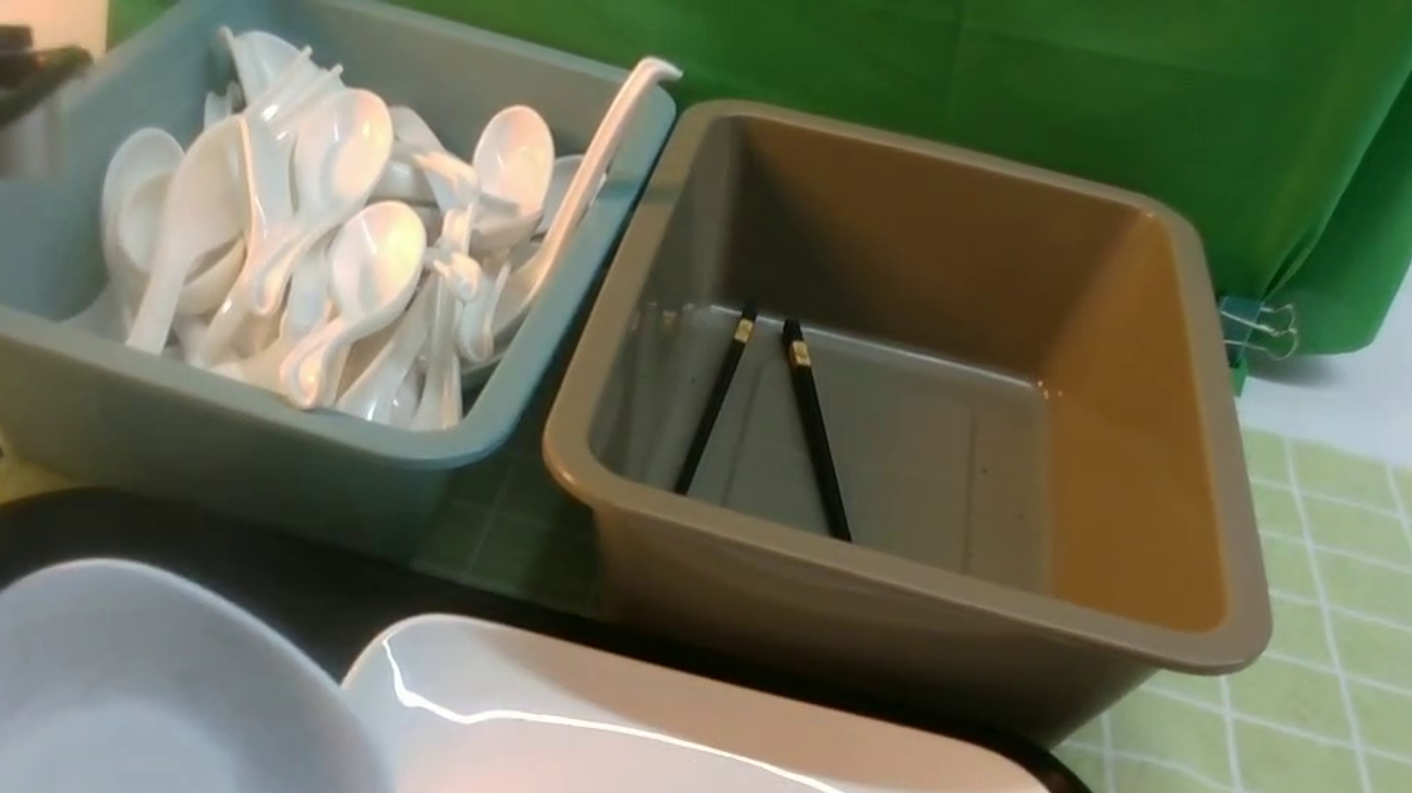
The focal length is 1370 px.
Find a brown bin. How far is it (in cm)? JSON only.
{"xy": [990, 284], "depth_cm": 63.5}
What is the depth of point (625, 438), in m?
0.515
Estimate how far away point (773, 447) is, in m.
0.600
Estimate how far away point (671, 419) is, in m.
0.600
